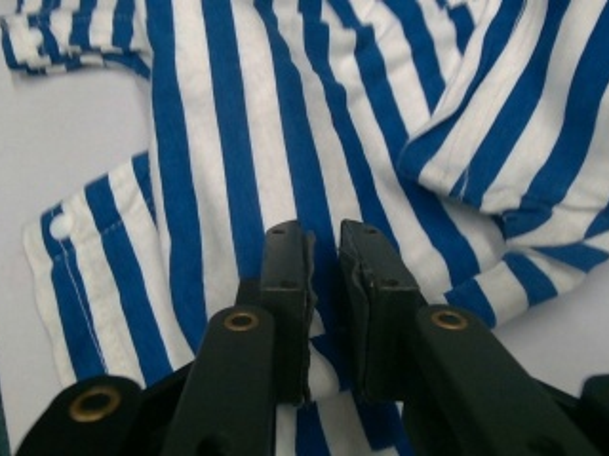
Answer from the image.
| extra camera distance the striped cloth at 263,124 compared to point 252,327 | 5.6 cm. |
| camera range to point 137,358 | 11.2 cm. |
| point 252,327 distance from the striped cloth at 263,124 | 7.3 cm. |
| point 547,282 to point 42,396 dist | 15.3 cm. |
